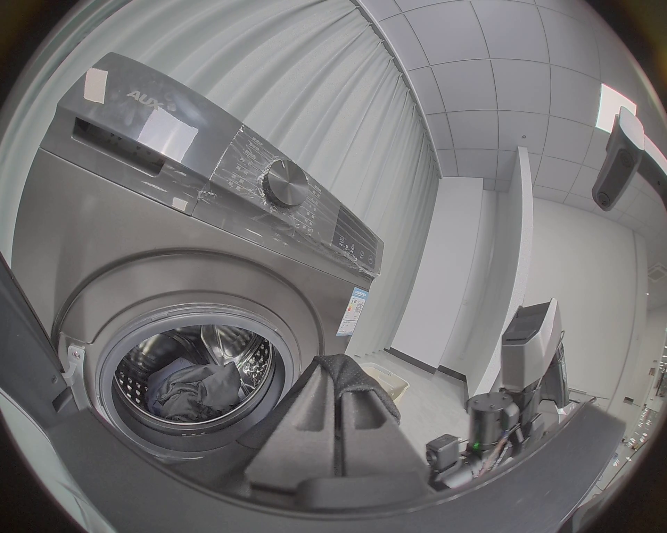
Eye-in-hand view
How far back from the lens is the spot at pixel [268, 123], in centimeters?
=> 63.7 cm.
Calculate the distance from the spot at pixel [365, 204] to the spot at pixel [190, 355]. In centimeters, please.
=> 127.9 cm.
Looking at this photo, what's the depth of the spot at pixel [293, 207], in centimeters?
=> 22.8 cm.
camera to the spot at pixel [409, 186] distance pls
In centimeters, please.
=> 173.9 cm.
